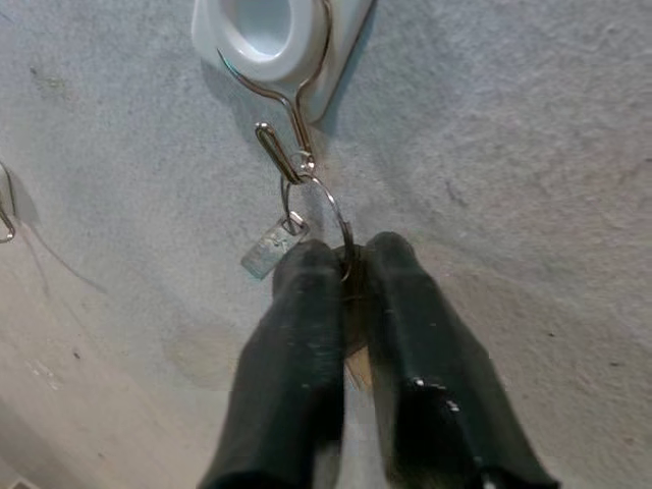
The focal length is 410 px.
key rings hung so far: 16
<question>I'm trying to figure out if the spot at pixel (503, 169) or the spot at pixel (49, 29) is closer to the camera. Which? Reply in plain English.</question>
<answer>Comparing how far the spot at pixel (503, 169) and the spot at pixel (49, 29) are from the camera, the nearer is the spot at pixel (503, 169).</answer>
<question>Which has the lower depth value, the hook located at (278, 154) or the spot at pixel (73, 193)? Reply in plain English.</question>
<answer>When the hook located at (278, 154) and the spot at pixel (73, 193) are compared by distance to the camera, the closer is the hook located at (278, 154).</answer>
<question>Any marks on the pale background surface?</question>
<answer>Yes, it has small dark specks and some faint stains.</answer>
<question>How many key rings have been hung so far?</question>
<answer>16 key rings have been hung so far.</answer>
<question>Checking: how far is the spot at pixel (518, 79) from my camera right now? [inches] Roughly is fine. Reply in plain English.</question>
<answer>The spot at pixel (518, 79) appears at a camera distance of 3 inches.</answer>
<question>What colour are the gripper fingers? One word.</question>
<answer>Black</answer>
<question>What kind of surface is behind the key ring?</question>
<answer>It's a pale, slightly rough wall-like surface.</answer>
